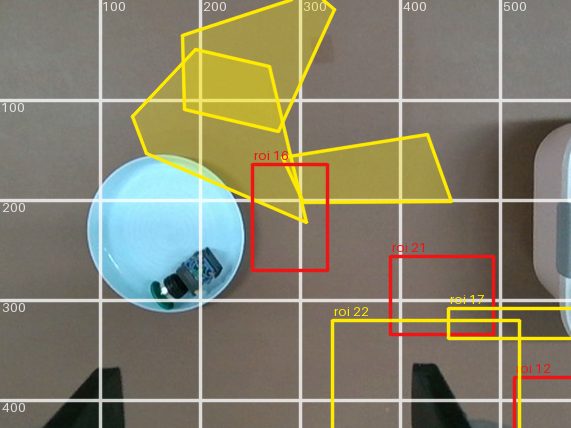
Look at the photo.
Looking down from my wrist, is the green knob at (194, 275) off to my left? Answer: Yes.
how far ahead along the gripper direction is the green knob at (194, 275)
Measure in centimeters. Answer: 38.8 centimetres.
